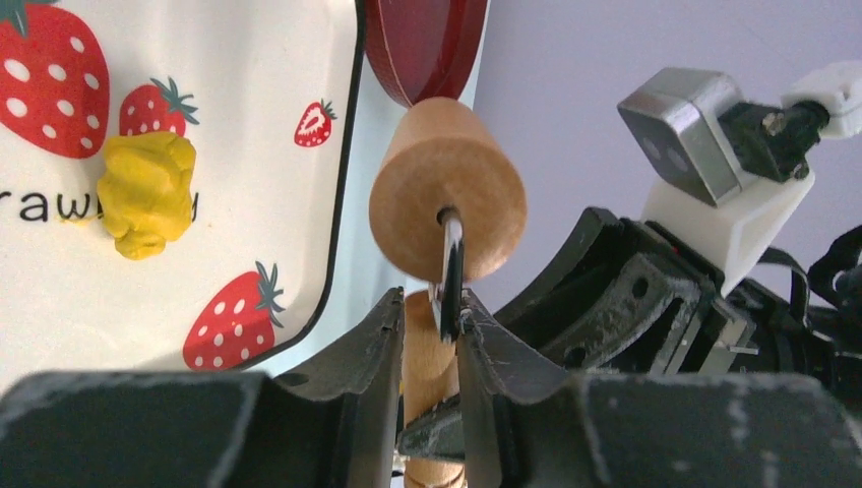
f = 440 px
Q: Compute the depth of the dough @ [147, 194] in camera coordinates.
A: 0.176 m
Q: How big is the dough @ [147, 194] along its longest side?
A: 0.054 m
Q: i need the depth for the tray @ [254, 102]
A: 0.255 m
Q: The roller @ [448, 183] is how far from the camera?
A: 0.119 m
